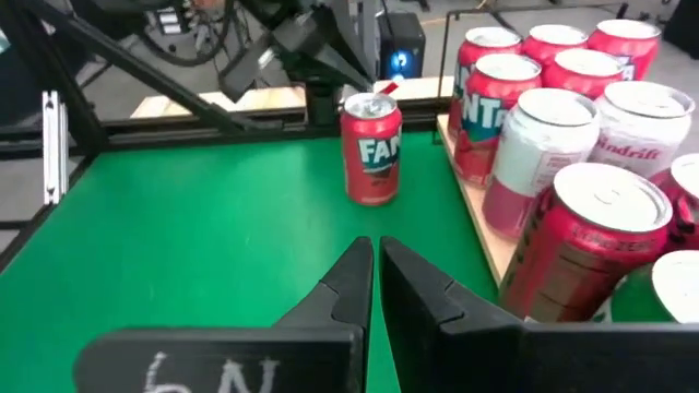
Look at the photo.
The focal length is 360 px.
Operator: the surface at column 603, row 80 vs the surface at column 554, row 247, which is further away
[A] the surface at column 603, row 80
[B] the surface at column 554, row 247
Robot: A
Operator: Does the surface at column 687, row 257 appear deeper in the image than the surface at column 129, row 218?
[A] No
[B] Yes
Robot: A
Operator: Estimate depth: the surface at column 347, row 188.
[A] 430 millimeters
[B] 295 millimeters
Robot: A
